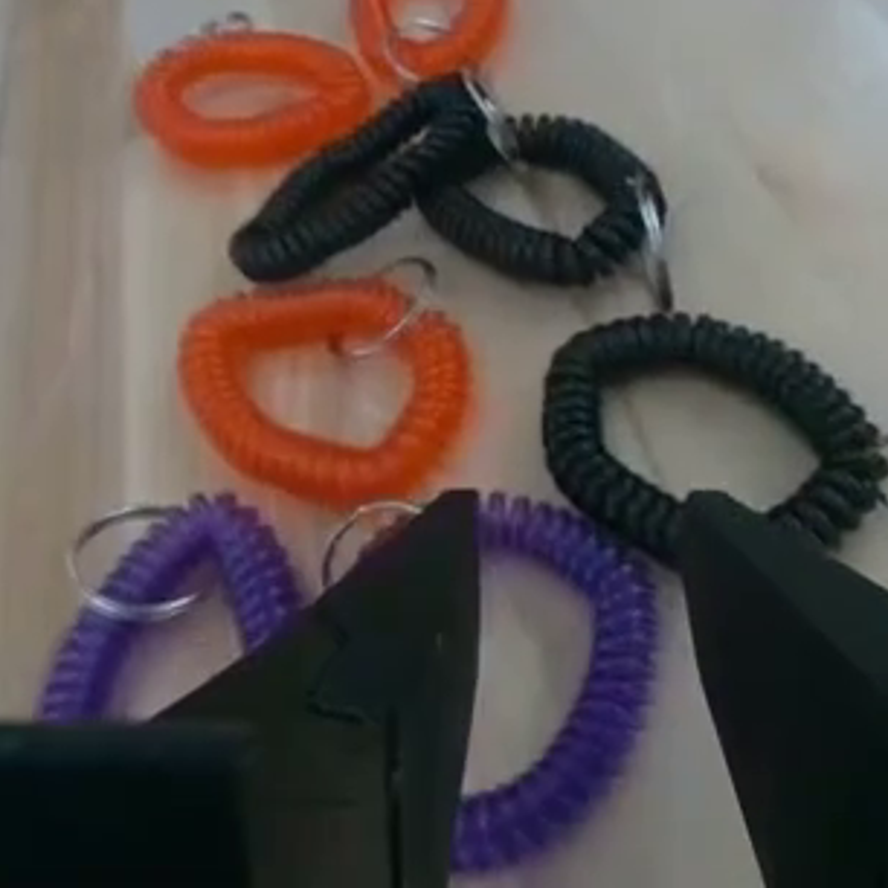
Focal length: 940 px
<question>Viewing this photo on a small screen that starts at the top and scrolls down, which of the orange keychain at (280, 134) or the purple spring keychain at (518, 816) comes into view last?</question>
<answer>the purple spring keychain</answer>
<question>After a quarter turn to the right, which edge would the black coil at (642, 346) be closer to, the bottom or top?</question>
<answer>bottom</answer>
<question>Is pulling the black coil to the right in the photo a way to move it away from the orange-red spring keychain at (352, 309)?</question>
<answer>yes</answer>
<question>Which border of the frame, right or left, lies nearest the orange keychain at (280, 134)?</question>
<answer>left</answer>
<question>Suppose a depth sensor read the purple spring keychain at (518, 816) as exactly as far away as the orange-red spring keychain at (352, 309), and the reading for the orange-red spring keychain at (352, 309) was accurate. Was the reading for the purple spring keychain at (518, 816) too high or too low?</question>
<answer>too high</answer>
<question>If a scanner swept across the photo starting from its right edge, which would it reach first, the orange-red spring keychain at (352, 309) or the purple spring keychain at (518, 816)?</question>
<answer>the purple spring keychain</answer>
